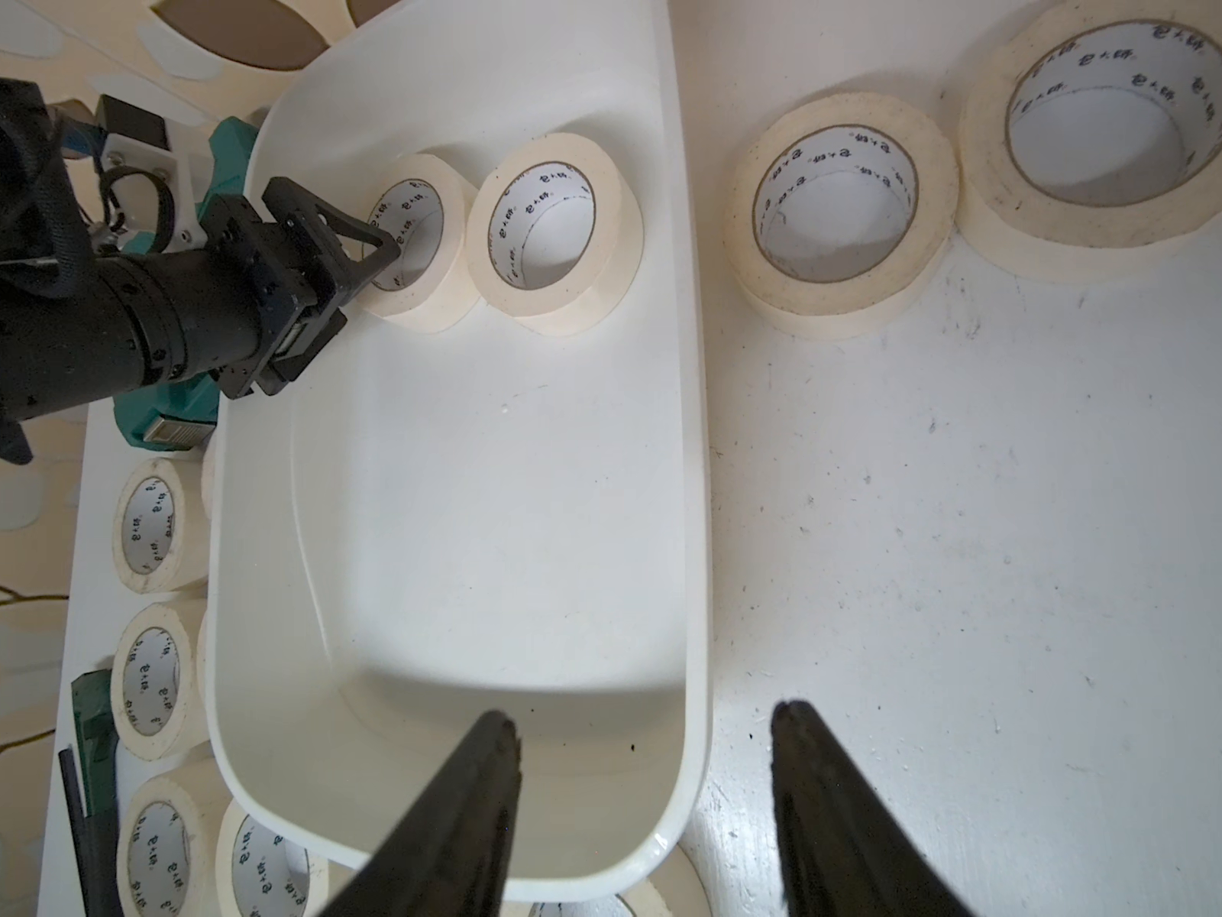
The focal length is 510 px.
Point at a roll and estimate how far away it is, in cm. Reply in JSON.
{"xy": [555, 227], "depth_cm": 36.7}
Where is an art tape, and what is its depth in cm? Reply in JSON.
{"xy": [163, 529], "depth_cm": 47.0}
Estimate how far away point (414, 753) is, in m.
0.354
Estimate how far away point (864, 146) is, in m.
0.276
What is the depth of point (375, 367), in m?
0.417
